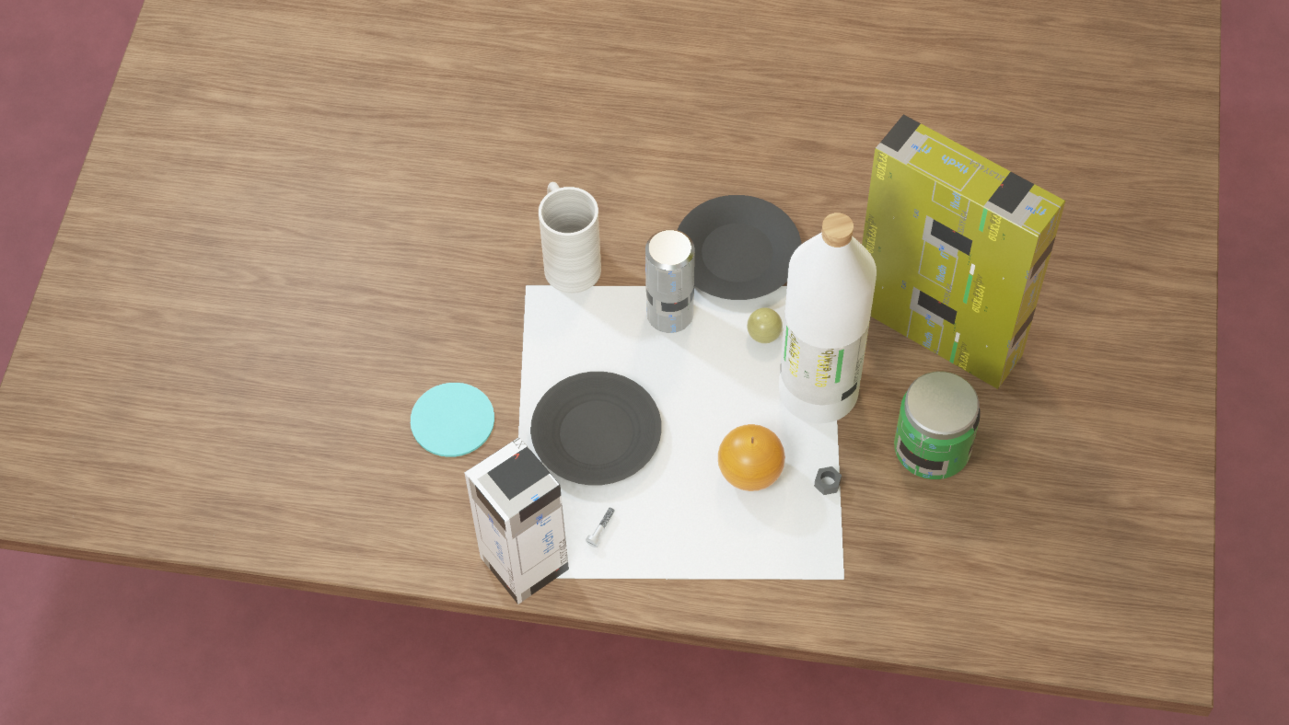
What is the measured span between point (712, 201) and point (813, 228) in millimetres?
121

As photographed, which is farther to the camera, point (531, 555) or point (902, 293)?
point (902, 293)

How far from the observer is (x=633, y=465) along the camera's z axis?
7.105 feet

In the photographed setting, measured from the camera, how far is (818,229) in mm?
2341

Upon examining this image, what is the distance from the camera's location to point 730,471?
2.12m

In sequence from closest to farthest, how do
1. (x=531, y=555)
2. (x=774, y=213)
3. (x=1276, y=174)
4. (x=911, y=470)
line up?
(x=531, y=555) < (x=911, y=470) < (x=774, y=213) < (x=1276, y=174)

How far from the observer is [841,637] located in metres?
2.08

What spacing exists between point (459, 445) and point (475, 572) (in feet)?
0.50

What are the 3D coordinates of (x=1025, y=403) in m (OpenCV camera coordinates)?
(0.417, 0.045, 2.216)

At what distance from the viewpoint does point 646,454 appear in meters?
2.17

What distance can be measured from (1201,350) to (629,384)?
63.8 centimetres

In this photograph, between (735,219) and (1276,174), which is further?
(1276,174)

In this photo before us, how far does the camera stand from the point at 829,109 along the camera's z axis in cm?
243.2

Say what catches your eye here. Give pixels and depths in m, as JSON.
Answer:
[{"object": "ball", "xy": [764, 325], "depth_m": 2.228}, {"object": "can", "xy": [669, 281], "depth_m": 2.173}]

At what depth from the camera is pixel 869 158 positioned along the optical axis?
7.850 ft

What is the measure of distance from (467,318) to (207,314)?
29.5 centimetres

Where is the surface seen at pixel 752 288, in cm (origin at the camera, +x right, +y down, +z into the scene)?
(12.2, -8.4, 228.4)

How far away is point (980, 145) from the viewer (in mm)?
2401
